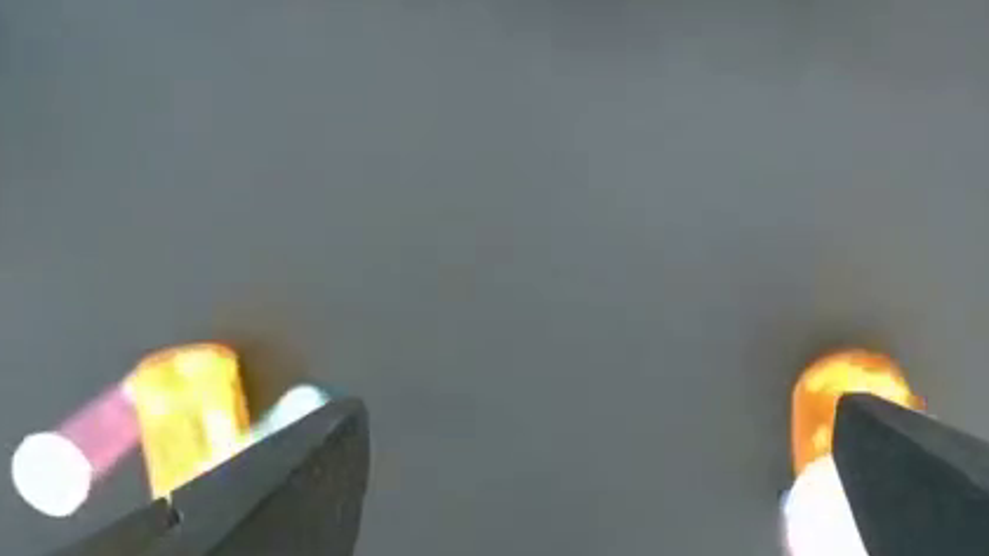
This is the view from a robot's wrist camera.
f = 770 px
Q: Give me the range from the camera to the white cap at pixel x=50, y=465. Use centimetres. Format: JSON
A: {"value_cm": 28.3}
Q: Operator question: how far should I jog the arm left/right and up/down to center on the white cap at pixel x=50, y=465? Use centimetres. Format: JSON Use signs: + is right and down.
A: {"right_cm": -19.6, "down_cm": 9.9}
